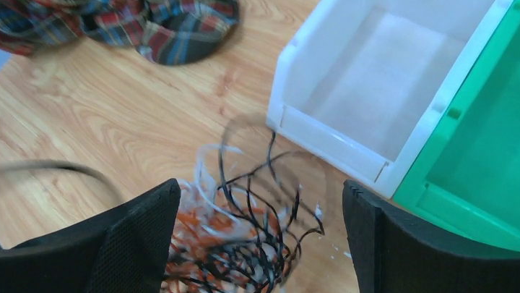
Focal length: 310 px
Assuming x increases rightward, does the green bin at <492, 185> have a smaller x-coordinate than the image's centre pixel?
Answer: no
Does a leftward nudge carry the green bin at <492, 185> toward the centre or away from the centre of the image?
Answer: toward the centre
